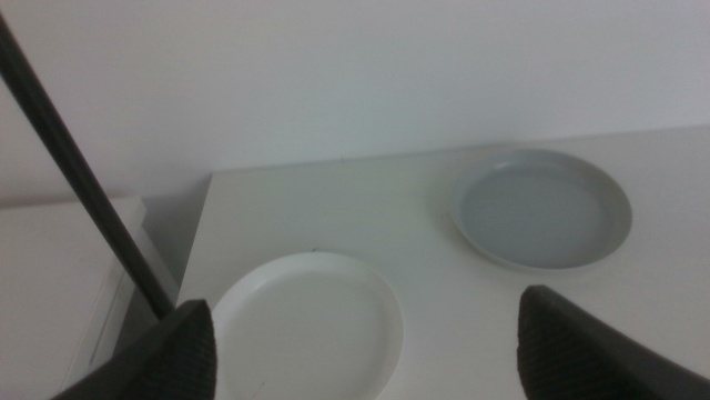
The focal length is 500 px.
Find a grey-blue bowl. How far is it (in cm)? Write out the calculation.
Location: (541, 209)
Opposite edges: (450, 209), (630, 209)
Apparent size = 630 - 450 = 180 px
Actual size ≈ 18.9 cm
Depth = focal length * actual size / apparent size = 500 * 18.9 / 180 = 52.5 cm
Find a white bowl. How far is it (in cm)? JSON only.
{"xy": [305, 327], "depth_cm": 48.4}
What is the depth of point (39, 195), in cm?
70.0
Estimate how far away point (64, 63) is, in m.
0.567
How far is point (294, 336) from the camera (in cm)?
47.8
